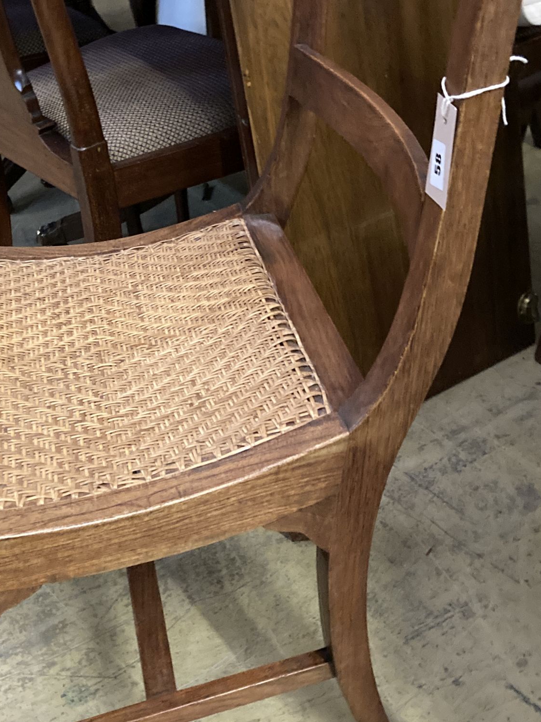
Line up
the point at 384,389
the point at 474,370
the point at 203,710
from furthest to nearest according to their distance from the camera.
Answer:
the point at 474,370, the point at 203,710, the point at 384,389

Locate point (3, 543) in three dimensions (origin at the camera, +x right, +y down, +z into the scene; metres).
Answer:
(-0.22, 0.15, 0.79)

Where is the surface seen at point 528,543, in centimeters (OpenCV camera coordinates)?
(36, 25, 139)

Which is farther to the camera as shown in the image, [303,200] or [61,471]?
[303,200]

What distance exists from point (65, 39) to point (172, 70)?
281 millimetres

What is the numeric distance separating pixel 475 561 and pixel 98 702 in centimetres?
54

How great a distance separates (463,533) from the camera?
4.65 feet

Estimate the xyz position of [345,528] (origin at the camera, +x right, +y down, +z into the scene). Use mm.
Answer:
(69, 156, 925)

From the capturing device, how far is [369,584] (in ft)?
4.45

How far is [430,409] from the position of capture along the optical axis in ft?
5.36

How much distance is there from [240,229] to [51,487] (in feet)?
1.53

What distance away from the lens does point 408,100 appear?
4.62 feet

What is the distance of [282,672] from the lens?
1.04 m

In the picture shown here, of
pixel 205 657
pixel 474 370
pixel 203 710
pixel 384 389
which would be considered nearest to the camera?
pixel 384 389

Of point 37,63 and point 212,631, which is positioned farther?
point 37,63

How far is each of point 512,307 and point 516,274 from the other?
58 mm

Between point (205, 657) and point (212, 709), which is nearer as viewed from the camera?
point (212, 709)

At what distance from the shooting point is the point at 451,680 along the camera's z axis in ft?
4.03

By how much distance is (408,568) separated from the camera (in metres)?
1.38

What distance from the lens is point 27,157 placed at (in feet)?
4.93

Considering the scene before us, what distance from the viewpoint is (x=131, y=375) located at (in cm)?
99

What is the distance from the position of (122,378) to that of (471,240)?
38 cm

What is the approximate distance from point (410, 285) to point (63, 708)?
0.77m
